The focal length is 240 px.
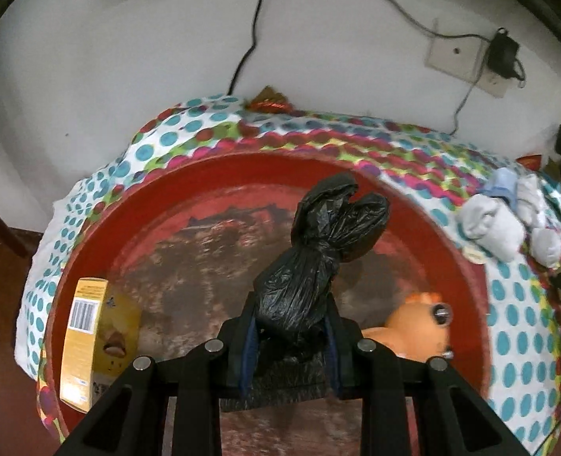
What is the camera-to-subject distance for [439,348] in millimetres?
105

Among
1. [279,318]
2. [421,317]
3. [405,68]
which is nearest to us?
[279,318]

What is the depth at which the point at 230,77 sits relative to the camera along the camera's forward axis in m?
0.32

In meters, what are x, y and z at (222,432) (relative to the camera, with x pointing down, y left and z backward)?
(0.130, 0.039, -0.111)

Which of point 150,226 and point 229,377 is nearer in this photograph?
point 229,377

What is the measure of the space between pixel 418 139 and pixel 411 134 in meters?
0.01

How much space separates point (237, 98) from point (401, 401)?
39.1cm

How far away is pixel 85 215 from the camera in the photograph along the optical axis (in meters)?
0.41

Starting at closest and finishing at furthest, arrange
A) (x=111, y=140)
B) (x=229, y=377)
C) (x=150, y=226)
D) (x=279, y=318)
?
(x=229, y=377) < (x=279, y=318) < (x=150, y=226) < (x=111, y=140)

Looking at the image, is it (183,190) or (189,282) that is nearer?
(189,282)

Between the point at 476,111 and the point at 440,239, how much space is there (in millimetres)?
327

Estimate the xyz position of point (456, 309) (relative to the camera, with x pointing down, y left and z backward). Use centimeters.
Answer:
(6.1, -13.3, -14.1)

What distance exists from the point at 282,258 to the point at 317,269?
0.69 inches

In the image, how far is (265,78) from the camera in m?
0.32

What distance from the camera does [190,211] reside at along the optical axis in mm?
221

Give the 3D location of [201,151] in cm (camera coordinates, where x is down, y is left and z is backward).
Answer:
(-8.8, 9.2, -26.2)

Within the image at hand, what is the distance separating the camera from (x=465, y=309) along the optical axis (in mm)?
133

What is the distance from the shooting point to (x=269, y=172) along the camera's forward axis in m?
0.23

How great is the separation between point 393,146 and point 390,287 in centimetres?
21.5

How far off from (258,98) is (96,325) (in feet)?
1.16

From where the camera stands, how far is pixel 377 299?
16.9cm

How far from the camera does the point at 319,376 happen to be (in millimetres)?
96
